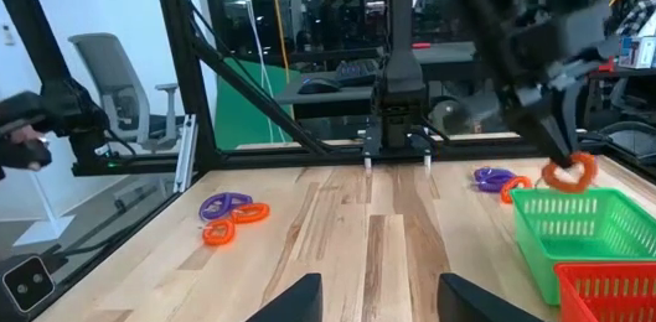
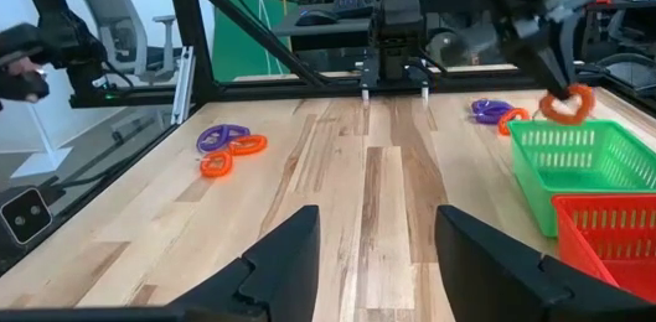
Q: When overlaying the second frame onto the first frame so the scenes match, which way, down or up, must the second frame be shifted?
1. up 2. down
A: 2
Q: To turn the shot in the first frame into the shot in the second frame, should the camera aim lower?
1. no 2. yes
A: 2
